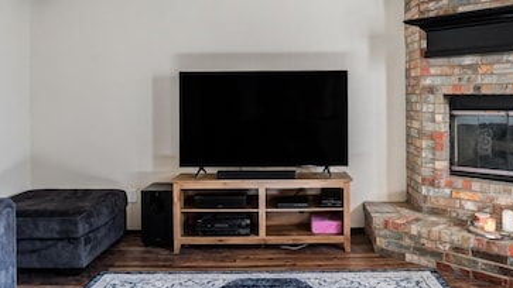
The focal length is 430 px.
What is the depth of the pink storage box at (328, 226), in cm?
334.4
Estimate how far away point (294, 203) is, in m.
3.386
